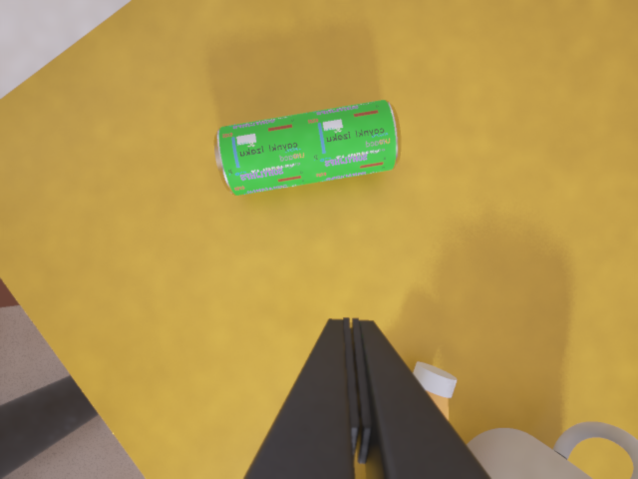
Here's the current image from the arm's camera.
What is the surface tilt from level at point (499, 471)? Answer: Roughly 88°
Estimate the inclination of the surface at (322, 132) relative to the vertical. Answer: Roughly 88°
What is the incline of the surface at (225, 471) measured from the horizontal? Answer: Roughly 0°
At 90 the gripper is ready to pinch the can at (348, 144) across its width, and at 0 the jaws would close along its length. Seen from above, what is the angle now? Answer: Roughly 12°
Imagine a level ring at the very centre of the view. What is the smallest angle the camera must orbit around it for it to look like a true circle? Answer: Roughly 5°
